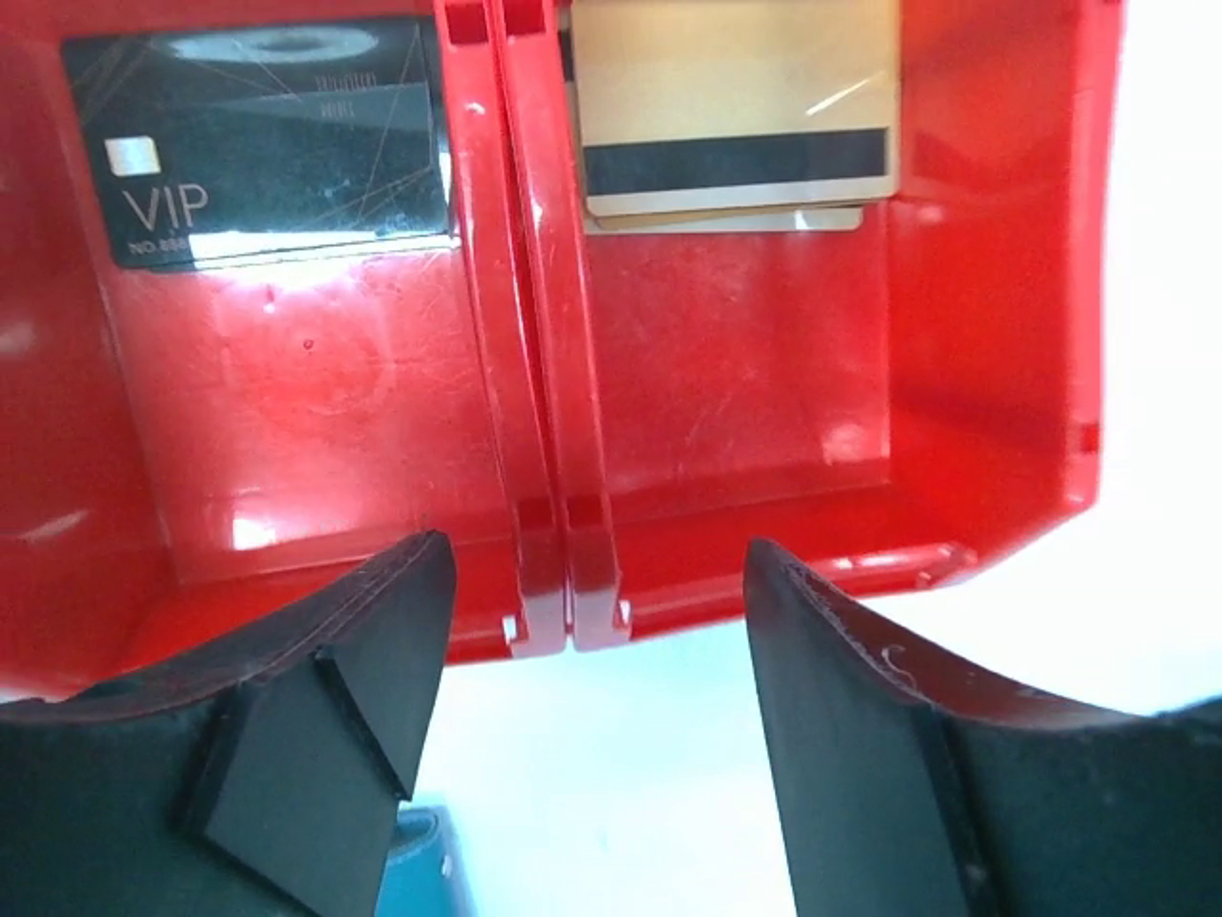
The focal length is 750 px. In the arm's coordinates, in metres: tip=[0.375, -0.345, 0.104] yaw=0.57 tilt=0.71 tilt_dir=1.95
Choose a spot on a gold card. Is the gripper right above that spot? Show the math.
Gold card: at (737, 115)
Where the gripper would land: (592, 538)
Error right in the picture ≈ 0.048 m
Error up in the picture ≈ 0.101 m
Picture right, in the arm's axes = (cos(yaw), sin(yaw)) = (cos(0.57), sin(0.57)) = (0.842, 0.540)
Picture up, in the arm's axes = (-sin(yaw), cos(yaw)) = (-0.540, 0.842)
Move = error right · picture right + error up · picture up = 0.048 · (0.842, 0.540) + 0.101 · (-0.540, 0.842) = (-0.014, 0.111) m
New position = tip + move = (0.375, -0.345) + (-0.014, 0.111) = (0.361, -0.234) m
Length of the move = √((-0.014)² + 0.111²) = 0.112 m
Lined up (within 0.02 m)? 0.112 ≥ 0.02, so no
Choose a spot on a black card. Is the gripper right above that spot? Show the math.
Black card: at (258, 144)
Where the gripper would land: (592, 538)
Error right in the picture ≈ -0.080 m
Error up in the picture ≈ 0.090 m
Picture right, in the arm's axes = (cos(yaw), sin(yaw)) = (cos(0.57), sin(0.57)) = (0.842, 0.540)
Picture up, in the arm's axes = (-sin(yaw), cos(yaw)) = (-0.540, 0.842)
Move = error right · picture right + error up · picture up = -0.080 · (0.842, 0.540) + 0.090 · (-0.540, 0.842) = (-0.116, 0.033) m
New position = tip + move = (0.375, -0.345) + (-0.116, 0.033) = (0.259, -0.312) m
Length of the move = √((-0.116)² + 0.033²) = 0.121 m
Lined up (within 0.02 m)? 0.121 ≥ 0.02, so no
